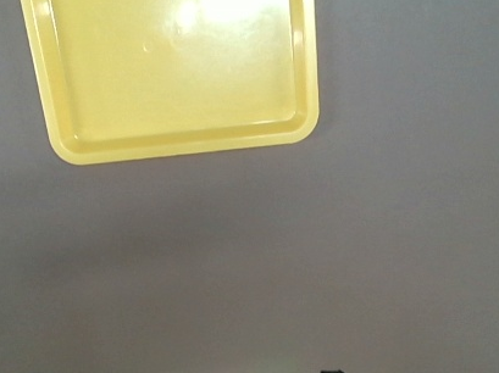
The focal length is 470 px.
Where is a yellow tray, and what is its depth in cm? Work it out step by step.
Pixel: (170, 23)
Edge pixels: (31, 49), (314, 19)
Size in the image = sqrt((314 - 31)^2 + (49 - 19)^2) = 285 px
Actual size: about 33.1 cm
Depth = focal length * actual size / size in the image = 470 * 33.1 / 285 = 54.6 cm
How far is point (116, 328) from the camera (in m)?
0.694
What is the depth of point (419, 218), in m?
0.628
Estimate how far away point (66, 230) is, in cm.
65.0
